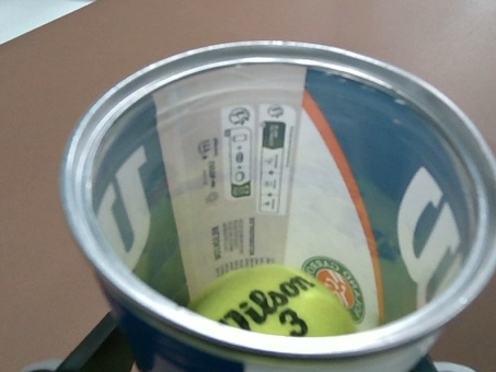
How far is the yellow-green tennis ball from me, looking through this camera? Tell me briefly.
The depth of the yellow-green tennis ball is 18.2 cm.

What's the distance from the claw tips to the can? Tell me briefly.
Distance from the fingertips to the can: 7.3 cm.

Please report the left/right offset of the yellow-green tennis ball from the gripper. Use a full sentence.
With respect to the gripper tips, the lateral displacement of the yellow-green tennis ball is 0.7 cm right.

